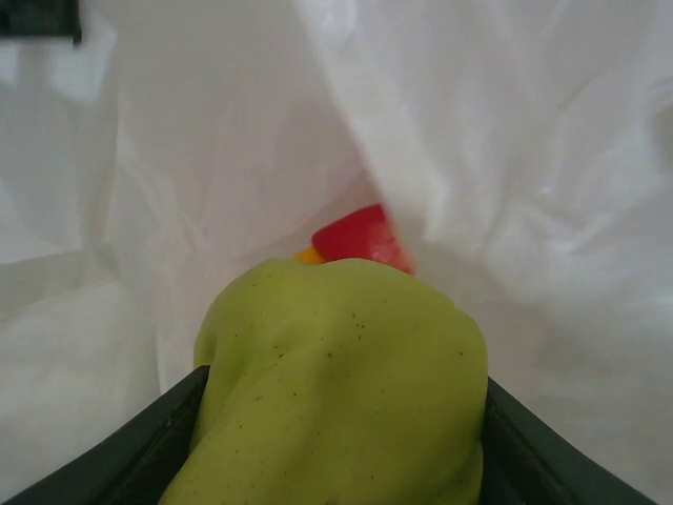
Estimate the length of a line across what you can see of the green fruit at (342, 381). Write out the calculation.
Actual span ≈ 5.6 cm
Endpoints: (207, 381), (487, 381)
Span in the image = 487 − 207 = 280 px
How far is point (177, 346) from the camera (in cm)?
35.5
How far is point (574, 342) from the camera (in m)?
0.235
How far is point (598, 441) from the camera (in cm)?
21.5
